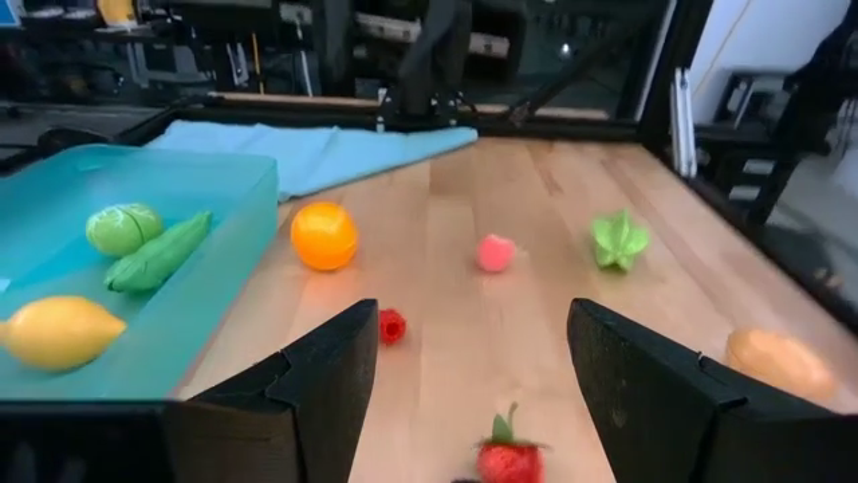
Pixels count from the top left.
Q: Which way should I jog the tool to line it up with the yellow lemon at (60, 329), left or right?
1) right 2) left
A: 2) left
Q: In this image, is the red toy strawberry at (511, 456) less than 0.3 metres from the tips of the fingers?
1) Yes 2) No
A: 1) Yes
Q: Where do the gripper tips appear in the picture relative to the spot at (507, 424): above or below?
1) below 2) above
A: 2) above
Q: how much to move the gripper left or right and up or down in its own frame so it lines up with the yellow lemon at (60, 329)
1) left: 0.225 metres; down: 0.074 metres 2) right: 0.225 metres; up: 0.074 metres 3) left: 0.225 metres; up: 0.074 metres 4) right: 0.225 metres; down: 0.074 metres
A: 1) left: 0.225 metres; down: 0.074 metres
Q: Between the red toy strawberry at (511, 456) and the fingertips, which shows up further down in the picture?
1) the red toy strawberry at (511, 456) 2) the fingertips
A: 1) the red toy strawberry at (511, 456)
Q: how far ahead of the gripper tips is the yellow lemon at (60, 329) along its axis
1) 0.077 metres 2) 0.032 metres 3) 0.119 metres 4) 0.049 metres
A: 3) 0.119 metres
